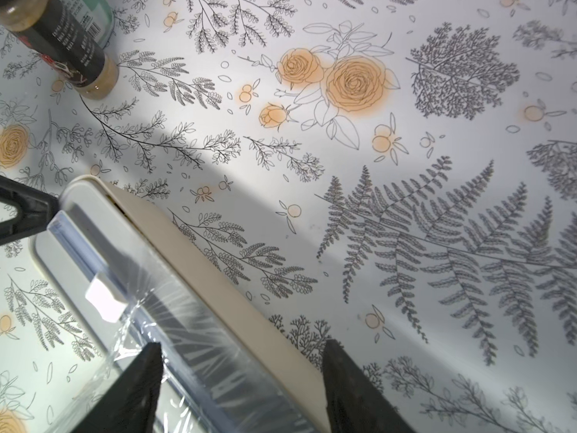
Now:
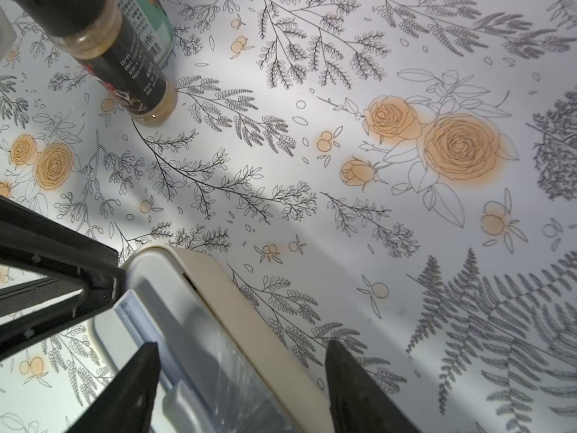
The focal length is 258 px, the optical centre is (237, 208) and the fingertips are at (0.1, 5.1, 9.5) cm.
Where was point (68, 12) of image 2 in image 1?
out of view
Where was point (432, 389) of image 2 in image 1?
[338, 284]
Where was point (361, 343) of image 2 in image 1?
[280, 257]
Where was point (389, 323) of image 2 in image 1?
[302, 237]
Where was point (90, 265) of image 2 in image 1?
[23, 190]
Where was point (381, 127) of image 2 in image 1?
[291, 75]
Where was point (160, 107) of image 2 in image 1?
[102, 79]
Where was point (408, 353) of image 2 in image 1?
[318, 258]
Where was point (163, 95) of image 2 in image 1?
[103, 68]
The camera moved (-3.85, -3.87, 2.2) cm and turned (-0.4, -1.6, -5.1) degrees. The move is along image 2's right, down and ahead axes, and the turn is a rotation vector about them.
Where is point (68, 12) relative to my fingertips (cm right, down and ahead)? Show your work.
Match in image 1: out of view, so can't triangulate
Depth ~ 12.2 cm
Right of the camera ~ -8.0 cm
Down from the camera ~ -8.6 cm
From the fingertips = (right, down, depth) - fingertips = (-8.0, -8.6, 12.2) - (0.1, 5.1, 9.5) = (-8.1, -13.7, 2.7) cm
Would closing now pinch that exact spot? no
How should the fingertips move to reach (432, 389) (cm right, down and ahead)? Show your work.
Match in image 1: (338, 284)
Lens distortion: small
Corrected for the turn = (338, 284) rotated by (0.4, 1.6, 5.1) degrees = (339, 292)
Disparity in y = 292 - 389 = -97 px
Pixels from centre = 292 - 208 = 84 px
Depth = (focal length * move down - pixels from centre * move ahead) / disparity = (258 * (-3.87) - 84 * 2.2) / (-97) = (-998.46 - 184.8) / (-97) = -1183.26 / (-97) = 12.2 cm
Right of the camera ~ 9.2 cm
Down from the camera ~ 8.0 cm
From the fingertips = (right, down, depth) - fingertips = (9.2, 8.0, 12.2) - (0.1, 5.1, 9.5) = (9.1, 2.9, 2.7) cm
Would closing now pinch that exact spot? no
